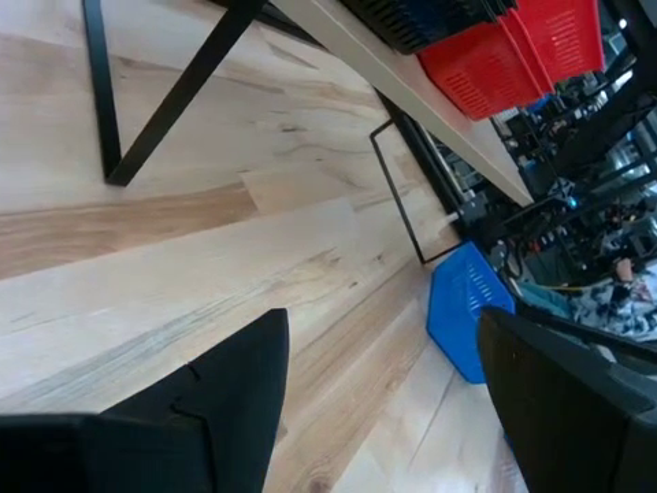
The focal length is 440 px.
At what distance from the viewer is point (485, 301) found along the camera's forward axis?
1.933 ft

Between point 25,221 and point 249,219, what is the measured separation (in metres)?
0.150

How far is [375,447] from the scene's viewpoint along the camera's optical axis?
0.319 m

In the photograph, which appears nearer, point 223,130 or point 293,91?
point 223,130

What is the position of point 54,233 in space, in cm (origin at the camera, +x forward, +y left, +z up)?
(21.2, 12.9, 0.6)

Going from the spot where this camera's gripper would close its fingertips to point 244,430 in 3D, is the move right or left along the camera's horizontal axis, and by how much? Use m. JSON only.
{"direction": "left", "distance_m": 0.028}

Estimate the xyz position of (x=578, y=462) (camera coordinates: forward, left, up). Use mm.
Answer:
(66, -39, -33)

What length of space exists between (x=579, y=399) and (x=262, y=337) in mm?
56

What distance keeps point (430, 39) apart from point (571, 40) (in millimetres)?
125

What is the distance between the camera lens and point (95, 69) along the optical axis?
0.278m

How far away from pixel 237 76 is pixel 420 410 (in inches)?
13.79

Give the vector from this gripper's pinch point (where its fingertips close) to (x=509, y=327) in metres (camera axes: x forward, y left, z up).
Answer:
(-0.020, -0.024, 0.004)

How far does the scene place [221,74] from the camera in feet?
1.303

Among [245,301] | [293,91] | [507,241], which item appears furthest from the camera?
[507,241]

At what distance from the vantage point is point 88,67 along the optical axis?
0.277 metres

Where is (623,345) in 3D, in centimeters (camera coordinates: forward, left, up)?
(68.9, -47.4, -15.9)

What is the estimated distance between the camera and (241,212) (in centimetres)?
32.8

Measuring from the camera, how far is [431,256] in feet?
1.985

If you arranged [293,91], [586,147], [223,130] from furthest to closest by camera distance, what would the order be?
[586,147], [293,91], [223,130]

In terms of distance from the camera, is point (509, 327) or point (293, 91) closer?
point (509, 327)

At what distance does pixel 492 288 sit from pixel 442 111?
349 mm

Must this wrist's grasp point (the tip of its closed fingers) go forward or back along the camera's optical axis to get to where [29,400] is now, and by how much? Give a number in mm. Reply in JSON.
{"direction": "forward", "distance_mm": 63}

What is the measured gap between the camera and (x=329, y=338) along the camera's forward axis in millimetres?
338

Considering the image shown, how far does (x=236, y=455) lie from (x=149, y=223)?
0.698 feet

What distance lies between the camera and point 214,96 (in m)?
0.373

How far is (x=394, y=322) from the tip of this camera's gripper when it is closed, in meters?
0.332

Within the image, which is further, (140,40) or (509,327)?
(140,40)
